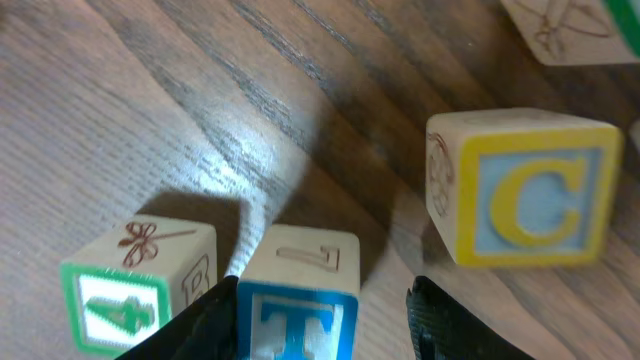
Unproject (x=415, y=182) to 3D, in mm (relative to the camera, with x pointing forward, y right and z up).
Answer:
(98, 28, -1)

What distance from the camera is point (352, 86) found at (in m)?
0.09

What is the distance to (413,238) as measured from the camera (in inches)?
4.08

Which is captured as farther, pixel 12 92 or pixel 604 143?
pixel 12 92

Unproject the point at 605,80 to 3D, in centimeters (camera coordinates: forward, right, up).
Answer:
(8.4, 7.4, 2.6)

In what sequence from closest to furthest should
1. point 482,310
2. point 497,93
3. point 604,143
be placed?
point 604,143
point 497,93
point 482,310

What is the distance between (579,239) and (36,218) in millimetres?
165

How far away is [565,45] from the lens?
70mm

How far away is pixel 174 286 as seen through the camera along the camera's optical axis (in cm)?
8.4

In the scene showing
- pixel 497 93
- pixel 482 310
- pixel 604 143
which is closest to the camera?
pixel 604 143

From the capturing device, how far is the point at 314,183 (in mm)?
101

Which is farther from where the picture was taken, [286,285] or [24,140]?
[24,140]

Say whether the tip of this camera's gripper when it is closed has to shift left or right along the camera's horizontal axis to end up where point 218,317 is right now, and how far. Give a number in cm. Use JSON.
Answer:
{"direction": "left", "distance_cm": 2.4}

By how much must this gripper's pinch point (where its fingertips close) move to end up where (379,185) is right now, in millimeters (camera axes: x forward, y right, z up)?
(4, 18, 32)

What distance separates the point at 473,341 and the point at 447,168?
3.5 centimetres

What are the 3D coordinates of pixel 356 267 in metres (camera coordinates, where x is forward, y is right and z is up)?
(0.088, 0.009, -0.024)

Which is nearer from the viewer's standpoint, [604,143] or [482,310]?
[604,143]

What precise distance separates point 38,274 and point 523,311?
0.18 metres

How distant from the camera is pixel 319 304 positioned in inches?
3.06

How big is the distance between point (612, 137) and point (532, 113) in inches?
0.80

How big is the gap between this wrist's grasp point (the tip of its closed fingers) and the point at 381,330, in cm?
3.7

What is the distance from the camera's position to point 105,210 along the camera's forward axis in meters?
0.11

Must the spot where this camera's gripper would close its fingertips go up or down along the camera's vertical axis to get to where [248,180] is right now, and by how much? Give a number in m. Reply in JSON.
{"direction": "up", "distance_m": 0.034}

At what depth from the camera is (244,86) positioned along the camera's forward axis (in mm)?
94

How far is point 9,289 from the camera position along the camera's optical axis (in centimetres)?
12.8

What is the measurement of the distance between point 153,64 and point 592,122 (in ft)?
0.36
